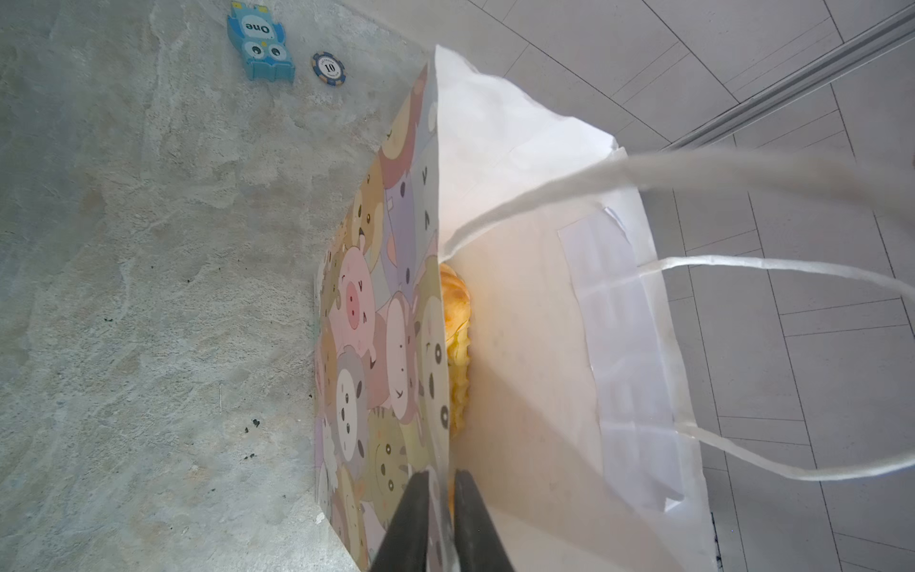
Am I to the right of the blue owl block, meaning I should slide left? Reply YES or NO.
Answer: YES
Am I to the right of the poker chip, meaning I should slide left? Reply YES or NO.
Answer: YES
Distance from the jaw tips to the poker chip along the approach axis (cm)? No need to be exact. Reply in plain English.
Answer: Along the gripper's pointing direction, the poker chip lies ahead of the fingertips by 40 centimeters.
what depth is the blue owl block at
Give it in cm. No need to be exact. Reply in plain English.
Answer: In camera coordinates, the blue owl block has a depth of 34 centimeters.
